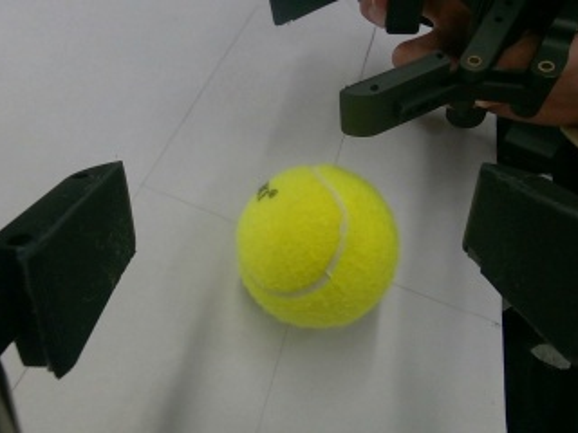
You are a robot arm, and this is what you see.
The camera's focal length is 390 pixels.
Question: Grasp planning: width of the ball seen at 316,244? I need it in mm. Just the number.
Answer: 61

